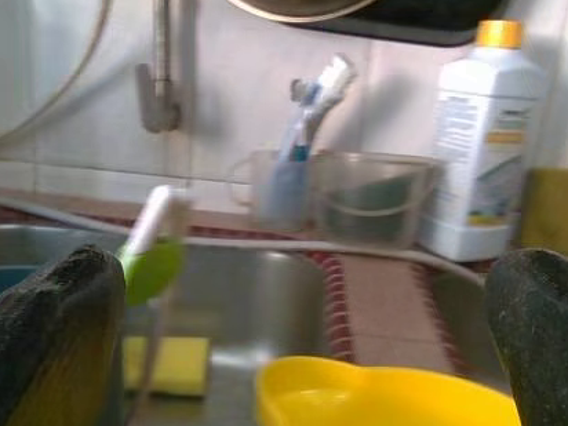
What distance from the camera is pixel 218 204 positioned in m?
0.66

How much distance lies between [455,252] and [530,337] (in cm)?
49.1

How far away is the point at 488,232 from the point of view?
561mm

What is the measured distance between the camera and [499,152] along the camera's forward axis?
0.54m

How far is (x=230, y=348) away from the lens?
1.974ft

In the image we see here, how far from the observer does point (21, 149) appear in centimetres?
65.3

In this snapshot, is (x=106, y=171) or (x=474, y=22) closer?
(x=474, y=22)

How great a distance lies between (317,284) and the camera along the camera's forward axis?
52.5cm

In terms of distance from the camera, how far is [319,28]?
1.956 feet

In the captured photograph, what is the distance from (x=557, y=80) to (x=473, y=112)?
0.14 meters

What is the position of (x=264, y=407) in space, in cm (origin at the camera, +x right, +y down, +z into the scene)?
(-0.8, 7.4, 20.6)

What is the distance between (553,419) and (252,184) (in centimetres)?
53.3

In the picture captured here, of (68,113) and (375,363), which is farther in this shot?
(68,113)

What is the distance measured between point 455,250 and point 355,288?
136mm

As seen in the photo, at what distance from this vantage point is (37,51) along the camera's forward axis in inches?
24.56

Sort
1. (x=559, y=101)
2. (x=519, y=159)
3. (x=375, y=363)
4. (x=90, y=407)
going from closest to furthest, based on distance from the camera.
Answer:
1. (x=90, y=407)
2. (x=375, y=363)
3. (x=519, y=159)
4. (x=559, y=101)

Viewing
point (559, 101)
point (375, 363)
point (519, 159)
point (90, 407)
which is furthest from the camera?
point (559, 101)

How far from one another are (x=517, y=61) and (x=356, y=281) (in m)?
0.25

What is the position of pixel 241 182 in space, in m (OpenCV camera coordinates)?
(-0.050, -0.035, 0.651)

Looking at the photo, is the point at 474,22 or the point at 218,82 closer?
the point at 474,22

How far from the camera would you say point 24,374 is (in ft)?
0.20

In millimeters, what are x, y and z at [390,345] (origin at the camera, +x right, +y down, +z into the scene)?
(74, 93, 388)

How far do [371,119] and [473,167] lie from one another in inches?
5.42
